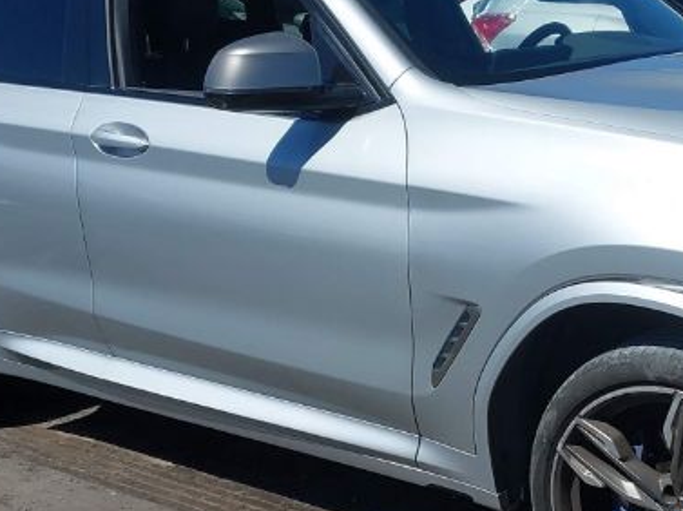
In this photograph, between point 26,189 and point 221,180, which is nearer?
point 221,180

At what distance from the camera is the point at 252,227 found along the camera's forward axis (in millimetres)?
3358

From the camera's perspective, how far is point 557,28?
3.66 metres

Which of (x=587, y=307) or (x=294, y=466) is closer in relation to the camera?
(x=587, y=307)

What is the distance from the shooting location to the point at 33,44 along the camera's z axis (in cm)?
417

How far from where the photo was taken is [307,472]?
4241 mm

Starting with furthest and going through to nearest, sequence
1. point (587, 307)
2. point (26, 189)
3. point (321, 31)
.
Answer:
point (26, 189), point (321, 31), point (587, 307)

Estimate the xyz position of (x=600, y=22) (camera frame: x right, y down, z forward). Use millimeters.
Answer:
(810, -732, 3789)

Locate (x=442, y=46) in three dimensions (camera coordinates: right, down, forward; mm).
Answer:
(270, -555, 3258)

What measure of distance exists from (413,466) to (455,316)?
471mm

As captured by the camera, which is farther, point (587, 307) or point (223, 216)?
point (223, 216)

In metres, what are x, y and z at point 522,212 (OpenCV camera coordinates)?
(0.42, -0.10, 2.80)

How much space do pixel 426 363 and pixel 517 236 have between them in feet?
1.49

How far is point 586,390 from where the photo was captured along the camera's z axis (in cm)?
277

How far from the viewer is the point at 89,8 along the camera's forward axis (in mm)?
3975

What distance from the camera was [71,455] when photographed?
457cm

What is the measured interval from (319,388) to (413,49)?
0.95 metres

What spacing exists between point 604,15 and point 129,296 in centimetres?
172

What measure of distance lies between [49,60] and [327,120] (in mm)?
1286

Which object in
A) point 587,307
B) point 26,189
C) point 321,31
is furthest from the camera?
point 26,189

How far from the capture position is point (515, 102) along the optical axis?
2950mm

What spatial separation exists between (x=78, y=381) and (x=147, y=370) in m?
0.36

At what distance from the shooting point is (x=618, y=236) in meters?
2.61
